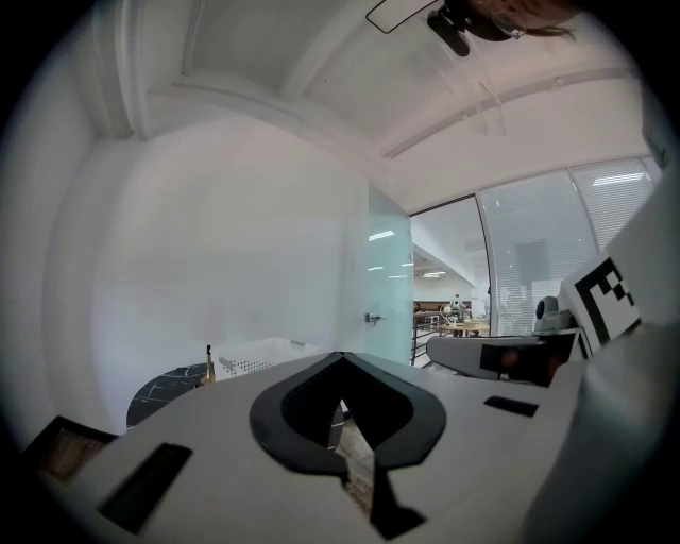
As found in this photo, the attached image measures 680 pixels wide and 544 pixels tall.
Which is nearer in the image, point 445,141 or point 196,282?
point 196,282

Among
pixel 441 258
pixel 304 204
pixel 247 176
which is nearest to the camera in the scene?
pixel 247 176

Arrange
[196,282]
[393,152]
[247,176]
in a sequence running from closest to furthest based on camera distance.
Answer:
[196,282] < [247,176] < [393,152]

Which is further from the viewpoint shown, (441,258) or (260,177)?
(441,258)

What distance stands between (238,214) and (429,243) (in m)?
3.08

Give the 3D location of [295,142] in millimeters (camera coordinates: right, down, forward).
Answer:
(-402, -1175, 1183)

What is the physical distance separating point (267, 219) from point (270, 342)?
78.0cm

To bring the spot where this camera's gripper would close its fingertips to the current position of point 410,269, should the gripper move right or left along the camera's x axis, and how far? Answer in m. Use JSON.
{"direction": "right", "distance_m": 0.849}

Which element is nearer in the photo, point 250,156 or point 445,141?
point 250,156

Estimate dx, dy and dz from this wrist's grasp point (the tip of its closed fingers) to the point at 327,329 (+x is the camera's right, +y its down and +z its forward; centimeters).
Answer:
(-10.8, 38.8, 109.6)

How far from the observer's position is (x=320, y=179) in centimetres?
130.6

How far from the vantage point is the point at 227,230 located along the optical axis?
2.770 feet

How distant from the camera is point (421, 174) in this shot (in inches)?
76.62

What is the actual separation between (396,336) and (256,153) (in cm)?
208.4

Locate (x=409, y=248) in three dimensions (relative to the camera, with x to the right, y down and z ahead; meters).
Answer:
(0.869, -0.319, 1.920)

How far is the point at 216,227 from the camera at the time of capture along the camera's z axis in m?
0.80

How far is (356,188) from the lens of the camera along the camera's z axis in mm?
1573

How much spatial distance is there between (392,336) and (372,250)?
2.916 ft

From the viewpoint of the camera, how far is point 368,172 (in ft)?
6.70

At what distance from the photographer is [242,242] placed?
89.8cm

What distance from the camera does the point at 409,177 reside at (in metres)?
2.08

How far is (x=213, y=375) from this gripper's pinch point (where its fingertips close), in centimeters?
75.4

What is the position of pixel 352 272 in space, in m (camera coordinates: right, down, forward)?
(0.102, -0.007, 1.415)

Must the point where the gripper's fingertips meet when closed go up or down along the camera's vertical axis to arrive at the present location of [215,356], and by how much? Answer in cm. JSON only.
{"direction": "down", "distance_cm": 20.7}

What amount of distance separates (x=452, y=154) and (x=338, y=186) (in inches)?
67.71

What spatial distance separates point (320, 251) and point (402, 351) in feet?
4.58

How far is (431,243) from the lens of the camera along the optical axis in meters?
2.86
